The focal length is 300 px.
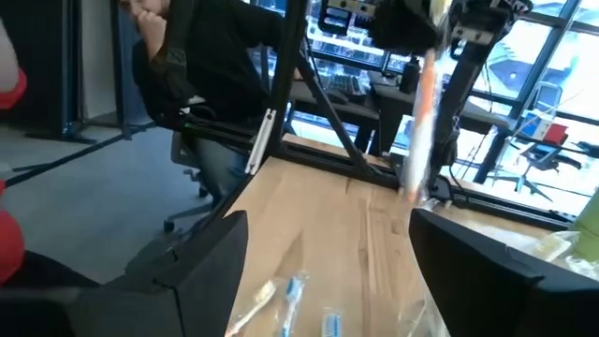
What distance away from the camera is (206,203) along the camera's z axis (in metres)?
1.895

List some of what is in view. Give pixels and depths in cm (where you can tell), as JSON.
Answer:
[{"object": "seated person", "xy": [192, 65], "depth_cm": 70.6}, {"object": "orange handle", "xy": [419, 116]}]

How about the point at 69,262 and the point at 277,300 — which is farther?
the point at 69,262

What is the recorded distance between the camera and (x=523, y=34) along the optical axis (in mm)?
3084

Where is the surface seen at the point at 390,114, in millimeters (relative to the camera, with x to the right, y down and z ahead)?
(293, -184, 1044)

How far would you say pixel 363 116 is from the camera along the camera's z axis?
1.078 m

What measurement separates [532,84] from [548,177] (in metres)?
1.029

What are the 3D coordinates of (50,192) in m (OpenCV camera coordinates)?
(-1.434, 0.136, 1.683)

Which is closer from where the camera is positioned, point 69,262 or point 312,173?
point 312,173

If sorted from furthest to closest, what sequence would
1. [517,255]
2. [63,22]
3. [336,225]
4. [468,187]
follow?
[63,22] → [468,187] → [336,225] → [517,255]

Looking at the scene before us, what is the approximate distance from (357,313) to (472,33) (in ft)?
1.075

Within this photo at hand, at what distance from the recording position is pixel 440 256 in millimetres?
86

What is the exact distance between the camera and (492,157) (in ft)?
8.851

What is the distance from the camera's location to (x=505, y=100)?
3344 millimetres

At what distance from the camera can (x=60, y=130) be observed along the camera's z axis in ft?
7.509

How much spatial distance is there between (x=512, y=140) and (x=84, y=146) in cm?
348.0

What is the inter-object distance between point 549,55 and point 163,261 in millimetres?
4119

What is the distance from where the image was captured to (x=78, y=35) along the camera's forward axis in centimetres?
216.5
